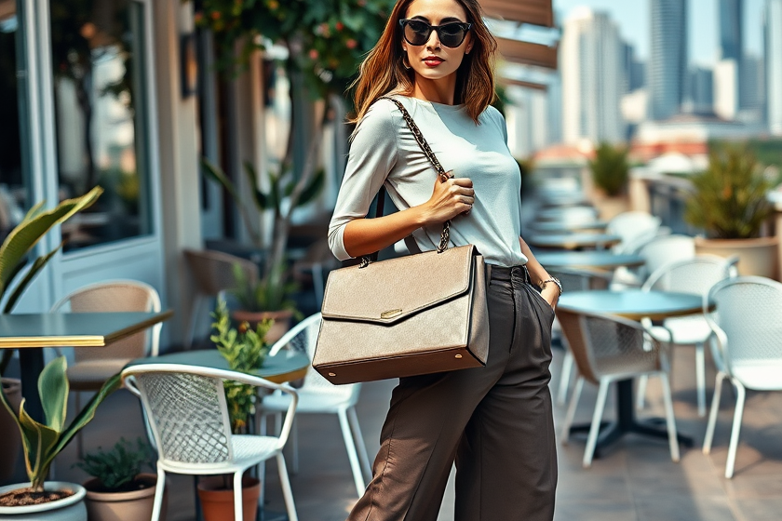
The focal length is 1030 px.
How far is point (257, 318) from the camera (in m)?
6.234
